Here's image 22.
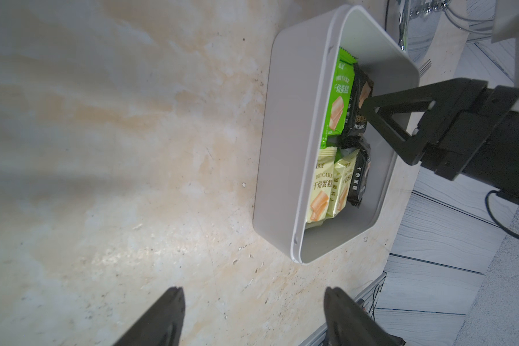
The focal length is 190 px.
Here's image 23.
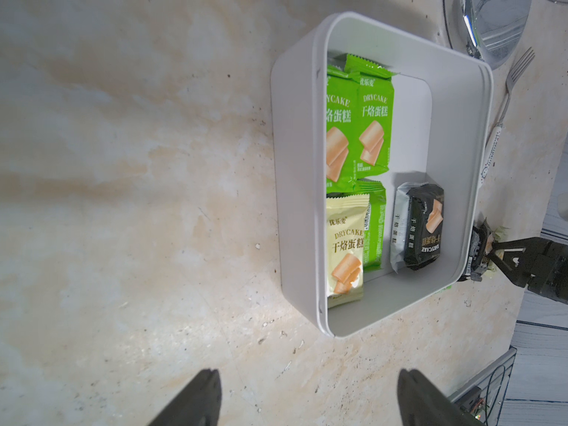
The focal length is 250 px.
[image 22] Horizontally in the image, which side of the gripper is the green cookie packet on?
right

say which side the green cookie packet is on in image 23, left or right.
right

